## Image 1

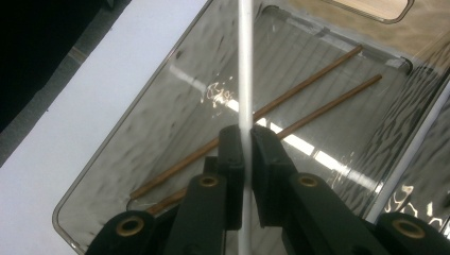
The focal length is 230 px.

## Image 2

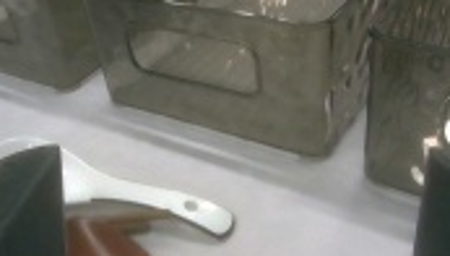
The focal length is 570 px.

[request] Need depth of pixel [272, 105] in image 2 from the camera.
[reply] 28.6 centimetres.
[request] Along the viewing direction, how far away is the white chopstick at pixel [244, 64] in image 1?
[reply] 9.1 centimetres.
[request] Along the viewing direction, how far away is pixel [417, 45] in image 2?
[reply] 22.0 centimetres.
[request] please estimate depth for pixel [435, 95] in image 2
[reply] 22.7 centimetres.
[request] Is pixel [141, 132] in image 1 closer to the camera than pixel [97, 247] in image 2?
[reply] Yes.
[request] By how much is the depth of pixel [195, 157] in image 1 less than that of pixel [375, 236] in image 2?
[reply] 3.7 centimetres.
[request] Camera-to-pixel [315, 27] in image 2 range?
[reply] 24.8 centimetres.
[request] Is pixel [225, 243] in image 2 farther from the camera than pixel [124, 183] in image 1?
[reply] Yes.
